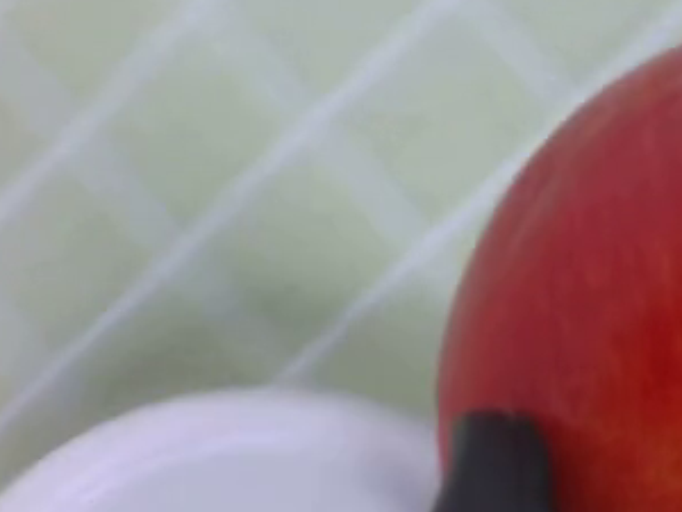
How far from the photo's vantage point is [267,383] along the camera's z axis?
31.4 cm

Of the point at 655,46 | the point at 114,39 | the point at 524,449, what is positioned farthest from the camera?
the point at 114,39

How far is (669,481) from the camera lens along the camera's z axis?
0.103 metres

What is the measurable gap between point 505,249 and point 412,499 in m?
0.176

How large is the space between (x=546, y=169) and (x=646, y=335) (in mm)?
21

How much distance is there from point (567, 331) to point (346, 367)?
20.3cm

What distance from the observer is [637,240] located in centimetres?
10.7

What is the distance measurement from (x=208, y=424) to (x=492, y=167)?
8.3cm

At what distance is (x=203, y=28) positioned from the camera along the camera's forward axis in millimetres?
318

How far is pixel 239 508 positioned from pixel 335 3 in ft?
0.374

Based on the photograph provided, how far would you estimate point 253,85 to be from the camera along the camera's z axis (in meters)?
0.315

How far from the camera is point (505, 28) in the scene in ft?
0.981

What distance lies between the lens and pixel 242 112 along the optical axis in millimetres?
316

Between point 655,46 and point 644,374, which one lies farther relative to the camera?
point 655,46

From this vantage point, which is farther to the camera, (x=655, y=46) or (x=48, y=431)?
(x=48, y=431)

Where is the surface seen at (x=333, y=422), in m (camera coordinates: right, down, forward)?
(-0.002, 0.035, 0.291)

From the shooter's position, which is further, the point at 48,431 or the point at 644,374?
the point at 48,431

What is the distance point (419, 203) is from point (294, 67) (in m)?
0.043

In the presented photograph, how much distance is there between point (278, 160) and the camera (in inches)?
12.33

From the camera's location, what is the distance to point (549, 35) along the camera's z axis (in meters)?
0.297

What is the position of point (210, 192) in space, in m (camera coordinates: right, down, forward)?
(-0.030, -0.015, 0.318)

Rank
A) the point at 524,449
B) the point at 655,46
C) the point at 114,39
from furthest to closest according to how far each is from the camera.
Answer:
the point at 114,39 > the point at 655,46 > the point at 524,449

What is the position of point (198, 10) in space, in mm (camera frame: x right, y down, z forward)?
(-33, -57, 318)
